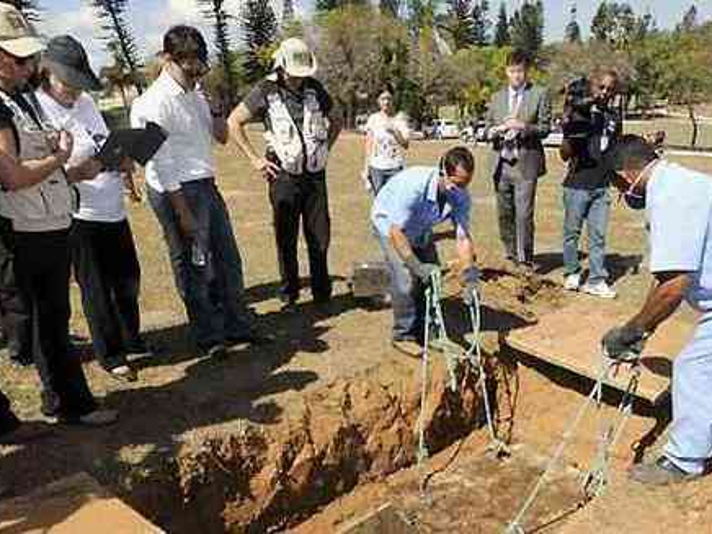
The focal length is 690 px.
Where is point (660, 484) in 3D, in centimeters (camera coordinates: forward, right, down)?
(359, 155, 110)

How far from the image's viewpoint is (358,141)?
1028 inches

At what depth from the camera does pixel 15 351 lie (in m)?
4.34

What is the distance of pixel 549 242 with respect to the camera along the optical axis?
27.4ft

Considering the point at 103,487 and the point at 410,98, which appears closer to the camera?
the point at 103,487

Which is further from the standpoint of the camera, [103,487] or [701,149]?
[701,149]

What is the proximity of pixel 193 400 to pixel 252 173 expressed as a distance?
10976mm

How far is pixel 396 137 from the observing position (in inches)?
286

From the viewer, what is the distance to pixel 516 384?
5.14 metres

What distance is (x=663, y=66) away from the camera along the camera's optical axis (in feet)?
192

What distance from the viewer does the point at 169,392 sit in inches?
164

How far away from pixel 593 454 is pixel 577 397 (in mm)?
392

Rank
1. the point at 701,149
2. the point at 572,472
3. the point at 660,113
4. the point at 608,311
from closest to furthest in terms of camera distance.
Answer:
the point at 572,472
the point at 608,311
the point at 701,149
the point at 660,113

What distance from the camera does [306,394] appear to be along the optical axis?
14.1 ft

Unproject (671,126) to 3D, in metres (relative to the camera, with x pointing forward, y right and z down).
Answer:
(54.82, 24.51, -10.91)

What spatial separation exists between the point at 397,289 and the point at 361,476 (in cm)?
128

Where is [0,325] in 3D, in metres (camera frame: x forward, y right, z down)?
(4.65, -2.43, 0.40)

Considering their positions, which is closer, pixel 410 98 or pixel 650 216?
pixel 650 216

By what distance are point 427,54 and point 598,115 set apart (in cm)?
4012

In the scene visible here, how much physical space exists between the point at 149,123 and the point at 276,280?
3.22 metres

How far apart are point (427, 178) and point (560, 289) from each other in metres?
2.41

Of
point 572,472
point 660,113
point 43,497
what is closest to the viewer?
point 43,497

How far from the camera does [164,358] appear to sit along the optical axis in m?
4.69
